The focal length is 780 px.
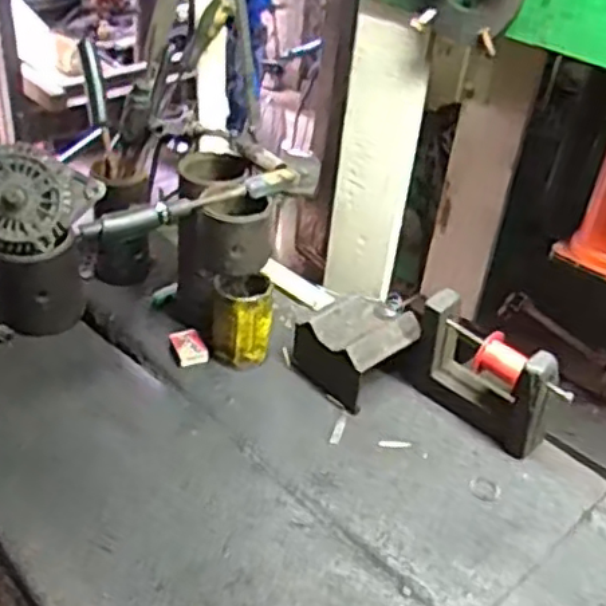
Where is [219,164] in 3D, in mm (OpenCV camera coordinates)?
(-111, -182, 1026)

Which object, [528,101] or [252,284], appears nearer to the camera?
[252,284]

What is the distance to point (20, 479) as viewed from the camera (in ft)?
2.793

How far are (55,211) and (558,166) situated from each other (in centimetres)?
71.8

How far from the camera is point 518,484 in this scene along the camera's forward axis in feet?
3.000

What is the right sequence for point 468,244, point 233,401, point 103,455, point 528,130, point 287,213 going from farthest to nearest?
point 287,213, point 468,244, point 528,130, point 233,401, point 103,455

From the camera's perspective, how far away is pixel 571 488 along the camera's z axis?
918 mm

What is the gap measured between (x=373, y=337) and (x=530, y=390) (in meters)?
0.196

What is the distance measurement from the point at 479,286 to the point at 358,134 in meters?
0.470

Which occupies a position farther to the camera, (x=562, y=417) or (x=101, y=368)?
(x=562, y=417)

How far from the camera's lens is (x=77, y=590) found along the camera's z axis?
2.448 feet

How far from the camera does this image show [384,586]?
791 mm

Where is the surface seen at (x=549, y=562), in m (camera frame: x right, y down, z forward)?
(0.256, 0.271, 0.832)

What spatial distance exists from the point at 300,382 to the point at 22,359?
0.374m

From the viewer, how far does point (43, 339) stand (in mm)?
1054

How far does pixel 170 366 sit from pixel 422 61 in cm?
53.0

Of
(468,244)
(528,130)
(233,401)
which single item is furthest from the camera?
(468,244)

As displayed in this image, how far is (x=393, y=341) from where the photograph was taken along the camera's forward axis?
3.212ft

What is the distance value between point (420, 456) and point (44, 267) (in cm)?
54.0

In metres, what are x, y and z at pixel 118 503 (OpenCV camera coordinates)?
(-0.201, 0.218, 0.834)

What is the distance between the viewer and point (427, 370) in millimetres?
994

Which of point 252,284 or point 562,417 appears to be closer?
point 252,284

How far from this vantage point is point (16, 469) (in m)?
0.862
